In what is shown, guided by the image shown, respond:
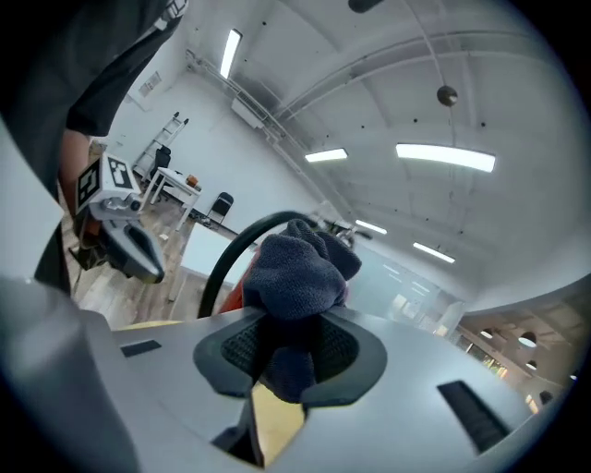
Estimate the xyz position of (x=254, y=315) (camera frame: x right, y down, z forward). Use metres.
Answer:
(-0.024, 0.051, 0.079)

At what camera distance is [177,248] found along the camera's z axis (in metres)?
1.714

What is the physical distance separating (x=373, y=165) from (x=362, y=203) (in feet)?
7.512

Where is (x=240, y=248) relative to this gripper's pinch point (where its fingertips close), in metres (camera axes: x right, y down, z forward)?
(-0.043, -0.040, 0.020)

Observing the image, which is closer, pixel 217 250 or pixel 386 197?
pixel 217 250

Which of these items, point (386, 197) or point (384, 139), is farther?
point (386, 197)

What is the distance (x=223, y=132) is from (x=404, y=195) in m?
5.280

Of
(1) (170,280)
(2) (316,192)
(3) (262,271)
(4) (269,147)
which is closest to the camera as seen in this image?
(3) (262,271)

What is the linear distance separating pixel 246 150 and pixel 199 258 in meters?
3.967

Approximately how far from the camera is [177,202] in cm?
315.2

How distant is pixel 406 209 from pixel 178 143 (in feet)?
22.282

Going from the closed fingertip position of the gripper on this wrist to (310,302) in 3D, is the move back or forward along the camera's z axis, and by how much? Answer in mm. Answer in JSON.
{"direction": "back", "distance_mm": 28}

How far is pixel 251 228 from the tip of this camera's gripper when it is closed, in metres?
0.069

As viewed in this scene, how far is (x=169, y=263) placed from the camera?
4.455ft

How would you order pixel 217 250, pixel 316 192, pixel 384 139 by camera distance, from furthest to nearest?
pixel 316 192 > pixel 384 139 > pixel 217 250

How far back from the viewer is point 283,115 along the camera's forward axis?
9.470 feet

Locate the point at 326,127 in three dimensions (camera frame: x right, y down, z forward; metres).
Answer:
(0.804, -2.612, 2.846)

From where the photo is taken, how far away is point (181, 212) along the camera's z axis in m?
2.809

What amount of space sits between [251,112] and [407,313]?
7.157 m

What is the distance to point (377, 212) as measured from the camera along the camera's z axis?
16.434 ft

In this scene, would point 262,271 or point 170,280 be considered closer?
point 262,271

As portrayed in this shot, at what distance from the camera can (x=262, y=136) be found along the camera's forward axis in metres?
3.570

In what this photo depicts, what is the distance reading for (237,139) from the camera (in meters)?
3.309

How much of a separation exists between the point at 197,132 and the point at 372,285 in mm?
7312

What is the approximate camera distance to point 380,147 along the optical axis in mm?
2440

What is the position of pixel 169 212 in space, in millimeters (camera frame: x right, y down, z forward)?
(-2613, -461, 2363)

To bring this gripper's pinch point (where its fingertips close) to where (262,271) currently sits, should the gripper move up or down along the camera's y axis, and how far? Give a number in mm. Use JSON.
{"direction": "up", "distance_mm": 29}
